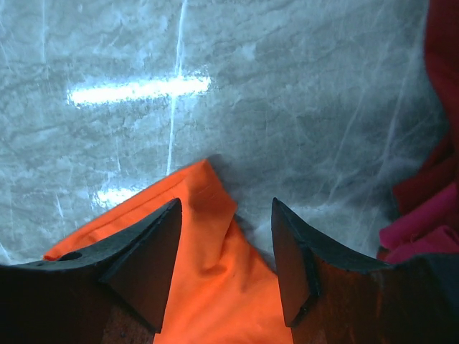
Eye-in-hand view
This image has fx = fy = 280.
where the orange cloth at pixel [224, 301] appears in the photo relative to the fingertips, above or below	below
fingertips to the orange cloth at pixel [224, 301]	9cm
